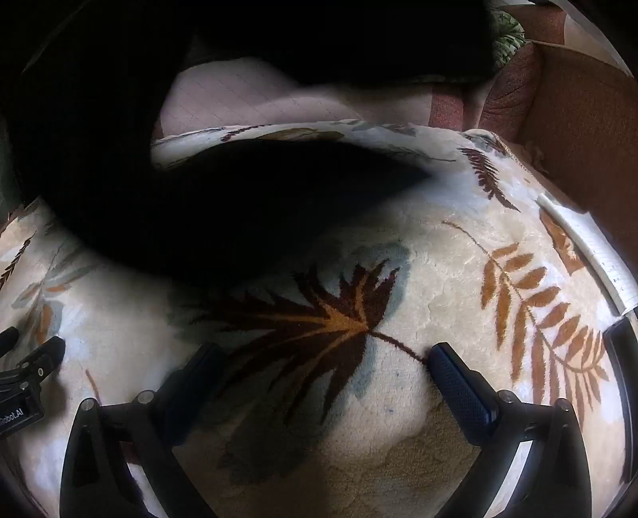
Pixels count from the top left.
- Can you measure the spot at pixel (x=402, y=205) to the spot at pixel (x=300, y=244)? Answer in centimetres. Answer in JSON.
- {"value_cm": 9.0}
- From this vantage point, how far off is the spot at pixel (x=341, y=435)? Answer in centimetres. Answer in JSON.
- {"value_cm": 8.3}
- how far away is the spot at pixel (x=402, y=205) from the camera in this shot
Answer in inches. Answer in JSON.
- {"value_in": 7.2}
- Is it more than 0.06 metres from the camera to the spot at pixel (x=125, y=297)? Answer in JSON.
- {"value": true}
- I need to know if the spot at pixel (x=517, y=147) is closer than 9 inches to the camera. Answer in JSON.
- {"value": false}
